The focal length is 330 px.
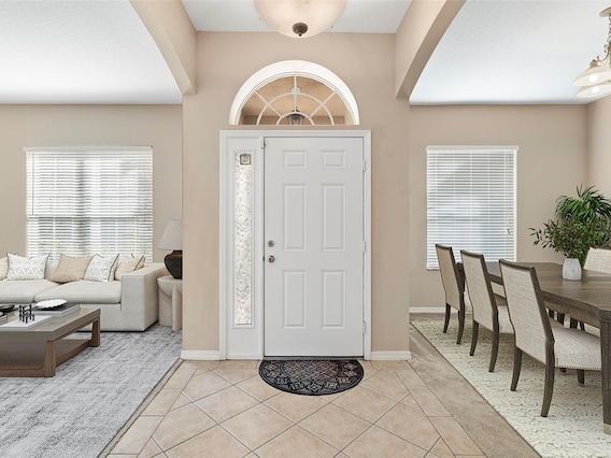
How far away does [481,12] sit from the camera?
290 centimetres

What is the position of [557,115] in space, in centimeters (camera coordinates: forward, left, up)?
(496, -363, 164)

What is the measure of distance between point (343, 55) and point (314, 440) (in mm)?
3151

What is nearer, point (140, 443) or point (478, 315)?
point (140, 443)

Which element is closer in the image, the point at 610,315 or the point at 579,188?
the point at 610,315

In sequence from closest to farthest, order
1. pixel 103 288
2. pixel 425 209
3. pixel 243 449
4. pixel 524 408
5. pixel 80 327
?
pixel 243 449, pixel 524 408, pixel 80 327, pixel 103 288, pixel 425 209

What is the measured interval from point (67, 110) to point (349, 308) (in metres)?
4.88

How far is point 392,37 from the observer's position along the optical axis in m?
3.19

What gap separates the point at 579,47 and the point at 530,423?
3570 millimetres

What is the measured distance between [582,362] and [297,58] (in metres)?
3.23

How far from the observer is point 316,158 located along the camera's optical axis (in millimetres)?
3157

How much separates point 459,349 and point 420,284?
1550 millimetres

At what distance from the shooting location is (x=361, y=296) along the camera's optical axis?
3188 millimetres

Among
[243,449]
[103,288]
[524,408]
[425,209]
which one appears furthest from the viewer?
[425,209]

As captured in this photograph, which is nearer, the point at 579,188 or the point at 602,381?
the point at 602,381

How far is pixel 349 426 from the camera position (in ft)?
6.98

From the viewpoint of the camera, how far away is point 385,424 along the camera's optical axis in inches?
85.0

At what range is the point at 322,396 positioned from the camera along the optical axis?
8.16 feet

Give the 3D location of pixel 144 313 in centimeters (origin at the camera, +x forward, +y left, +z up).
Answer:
(383, 188, -99)

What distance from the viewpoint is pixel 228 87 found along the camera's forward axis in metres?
3.13

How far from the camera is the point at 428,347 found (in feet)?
11.6

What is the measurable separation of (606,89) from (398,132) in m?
1.78

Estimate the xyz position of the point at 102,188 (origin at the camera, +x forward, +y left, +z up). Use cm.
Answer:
(481, 299, 60)
